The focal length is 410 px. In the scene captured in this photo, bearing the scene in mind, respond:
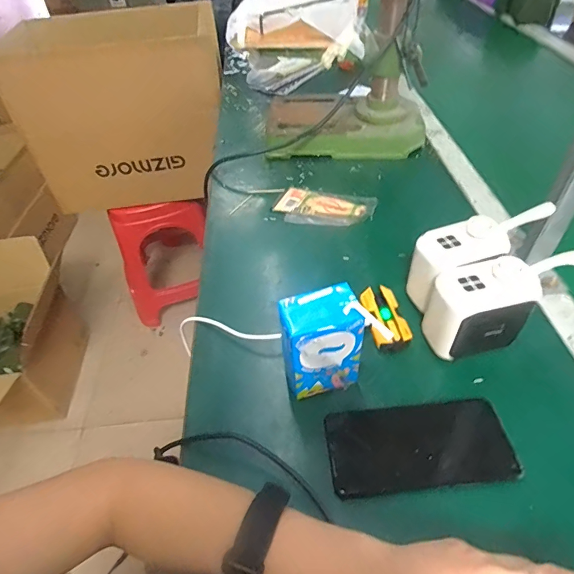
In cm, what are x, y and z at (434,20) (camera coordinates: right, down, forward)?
(65.2, -117.7, 179.4)

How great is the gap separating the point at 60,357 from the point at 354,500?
114.5 cm

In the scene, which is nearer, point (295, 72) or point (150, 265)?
point (295, 72)

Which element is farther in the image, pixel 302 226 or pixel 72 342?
pixel 72 342

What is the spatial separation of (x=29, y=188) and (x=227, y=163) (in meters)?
1.352

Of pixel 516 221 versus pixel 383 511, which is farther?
pixel 516 221

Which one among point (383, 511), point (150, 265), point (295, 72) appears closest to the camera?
point (383, 511)

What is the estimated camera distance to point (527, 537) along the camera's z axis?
0.997 feet

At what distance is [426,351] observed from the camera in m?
0.427

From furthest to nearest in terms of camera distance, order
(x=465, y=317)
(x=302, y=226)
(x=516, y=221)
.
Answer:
(x=302, y=226) → (x=516, y=221) → (x=465, y=317)

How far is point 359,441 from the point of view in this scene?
0.365 meters

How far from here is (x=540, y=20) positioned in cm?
118.6

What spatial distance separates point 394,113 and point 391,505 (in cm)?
63.4

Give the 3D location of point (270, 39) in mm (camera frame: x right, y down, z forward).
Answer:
(-26, -378, 620)

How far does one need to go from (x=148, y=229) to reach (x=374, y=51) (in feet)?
2.875

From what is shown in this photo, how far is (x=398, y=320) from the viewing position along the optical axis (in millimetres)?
437

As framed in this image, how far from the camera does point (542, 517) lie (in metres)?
0.318

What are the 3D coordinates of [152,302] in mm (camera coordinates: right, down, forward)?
(-492, 55, 1485)

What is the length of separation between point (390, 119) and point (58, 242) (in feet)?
5.554

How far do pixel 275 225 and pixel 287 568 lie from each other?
1.405ft

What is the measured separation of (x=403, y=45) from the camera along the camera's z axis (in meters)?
0.621

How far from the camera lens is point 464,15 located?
1523 millimetres

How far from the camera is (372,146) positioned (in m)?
0.715
